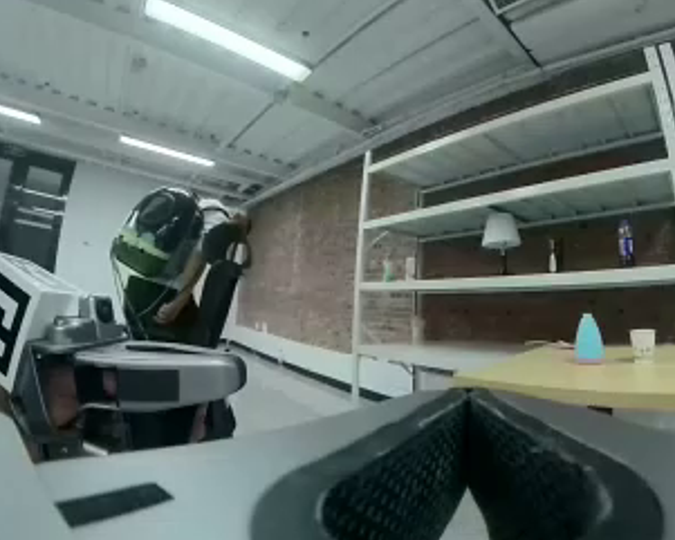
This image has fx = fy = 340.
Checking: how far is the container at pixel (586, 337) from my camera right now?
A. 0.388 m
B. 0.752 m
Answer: B
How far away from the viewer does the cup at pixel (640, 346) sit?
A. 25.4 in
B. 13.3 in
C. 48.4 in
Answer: A
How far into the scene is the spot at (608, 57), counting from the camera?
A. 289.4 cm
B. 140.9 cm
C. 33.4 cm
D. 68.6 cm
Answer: B
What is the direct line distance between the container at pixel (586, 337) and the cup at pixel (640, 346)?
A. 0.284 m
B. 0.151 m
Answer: B
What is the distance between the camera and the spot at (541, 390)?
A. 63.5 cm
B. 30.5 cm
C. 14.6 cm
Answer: A
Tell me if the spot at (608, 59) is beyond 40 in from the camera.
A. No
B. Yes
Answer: B
